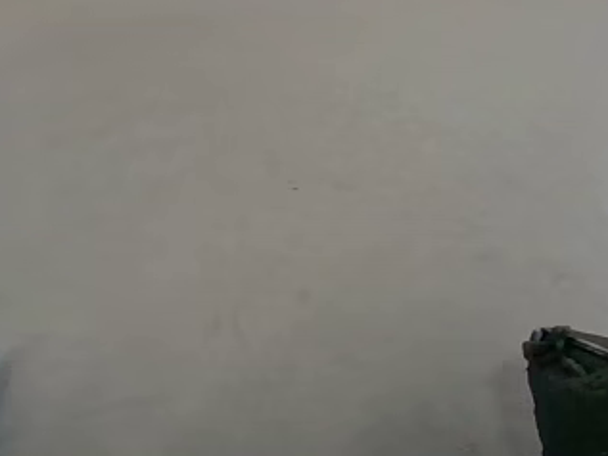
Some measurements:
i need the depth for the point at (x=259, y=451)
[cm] It's 9.8 cm away.
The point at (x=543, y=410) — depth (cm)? It's roughly 9.5 cm from the lens.
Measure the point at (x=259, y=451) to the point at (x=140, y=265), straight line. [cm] Looks like 4.0 cm.
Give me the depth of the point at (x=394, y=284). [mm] 125 mm or so.
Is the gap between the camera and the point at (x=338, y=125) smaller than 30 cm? yes
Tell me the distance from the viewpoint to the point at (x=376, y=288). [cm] 12.3 cm or so.
